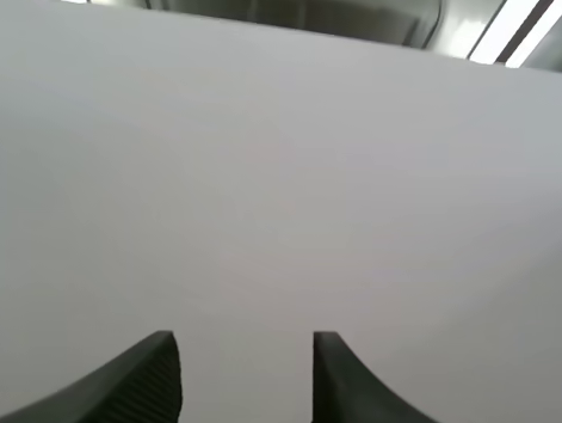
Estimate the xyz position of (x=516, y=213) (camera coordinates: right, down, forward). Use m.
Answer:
(0.258, 0.002, 0.496)

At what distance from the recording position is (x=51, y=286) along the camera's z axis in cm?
43.4

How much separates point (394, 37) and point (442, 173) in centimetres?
60.4

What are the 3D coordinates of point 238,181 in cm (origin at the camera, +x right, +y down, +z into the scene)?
(-4.4, -3.1, 47.6)

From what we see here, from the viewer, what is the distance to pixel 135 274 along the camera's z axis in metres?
0.44

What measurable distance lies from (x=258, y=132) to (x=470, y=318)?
291mm

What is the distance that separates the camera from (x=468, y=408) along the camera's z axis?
0.42 m

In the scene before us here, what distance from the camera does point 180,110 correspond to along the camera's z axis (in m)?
0.50

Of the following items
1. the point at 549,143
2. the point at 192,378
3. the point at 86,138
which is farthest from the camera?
the point at 549,143

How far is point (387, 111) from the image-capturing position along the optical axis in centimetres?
51.8

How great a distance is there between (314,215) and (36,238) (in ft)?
0.88

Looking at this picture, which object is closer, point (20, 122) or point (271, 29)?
point (20, 122)

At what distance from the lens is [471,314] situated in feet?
1.48

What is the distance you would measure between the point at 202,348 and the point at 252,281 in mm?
76

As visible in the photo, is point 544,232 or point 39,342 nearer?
point 39,342

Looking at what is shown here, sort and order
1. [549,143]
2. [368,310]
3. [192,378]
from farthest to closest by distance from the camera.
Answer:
[549,143] → [368,310] → [192,378]

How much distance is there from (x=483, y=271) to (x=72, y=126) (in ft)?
1.47

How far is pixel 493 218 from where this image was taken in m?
0.49

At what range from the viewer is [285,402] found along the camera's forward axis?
412 millimetres

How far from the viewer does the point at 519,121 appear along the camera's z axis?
53.2 centimetres

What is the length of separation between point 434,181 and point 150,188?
300 mm

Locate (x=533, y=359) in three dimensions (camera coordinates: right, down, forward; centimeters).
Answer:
(24.9, 14.6, 43.9)

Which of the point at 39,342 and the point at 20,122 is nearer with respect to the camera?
the point at 39,342
